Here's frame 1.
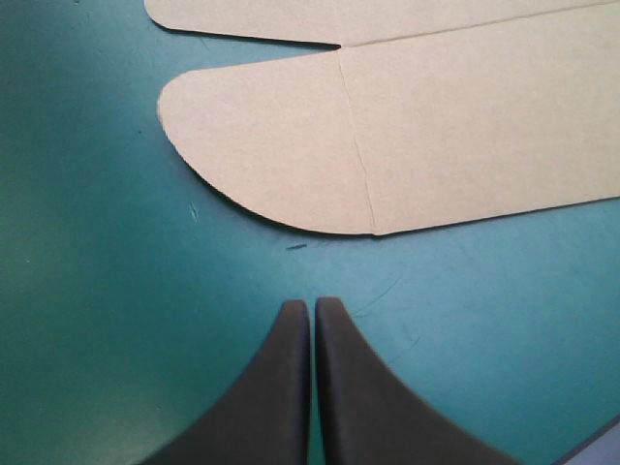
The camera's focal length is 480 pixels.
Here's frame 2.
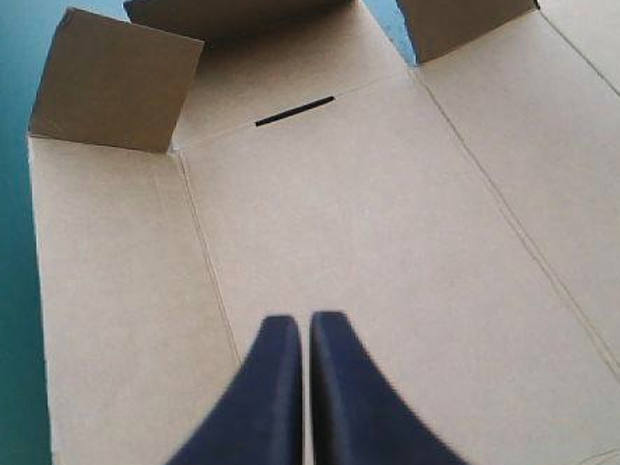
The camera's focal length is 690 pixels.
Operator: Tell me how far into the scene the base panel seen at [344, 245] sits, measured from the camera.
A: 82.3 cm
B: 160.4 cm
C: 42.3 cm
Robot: C
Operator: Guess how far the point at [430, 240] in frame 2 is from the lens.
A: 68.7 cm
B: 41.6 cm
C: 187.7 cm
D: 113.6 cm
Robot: B
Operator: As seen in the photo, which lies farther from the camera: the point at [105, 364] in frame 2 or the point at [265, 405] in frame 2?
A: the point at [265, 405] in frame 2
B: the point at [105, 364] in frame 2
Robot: B
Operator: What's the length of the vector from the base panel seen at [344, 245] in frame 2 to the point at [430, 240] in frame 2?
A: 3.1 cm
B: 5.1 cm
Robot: B
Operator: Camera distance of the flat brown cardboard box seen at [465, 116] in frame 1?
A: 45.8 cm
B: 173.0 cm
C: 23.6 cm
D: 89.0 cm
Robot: C
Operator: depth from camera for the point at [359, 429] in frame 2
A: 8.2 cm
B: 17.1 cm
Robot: A
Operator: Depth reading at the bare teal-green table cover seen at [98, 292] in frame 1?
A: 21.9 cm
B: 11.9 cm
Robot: A
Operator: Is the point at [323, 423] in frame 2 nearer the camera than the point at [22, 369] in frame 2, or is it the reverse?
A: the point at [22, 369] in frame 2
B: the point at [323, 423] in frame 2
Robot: B
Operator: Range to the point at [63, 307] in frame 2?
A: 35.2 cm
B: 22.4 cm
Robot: A
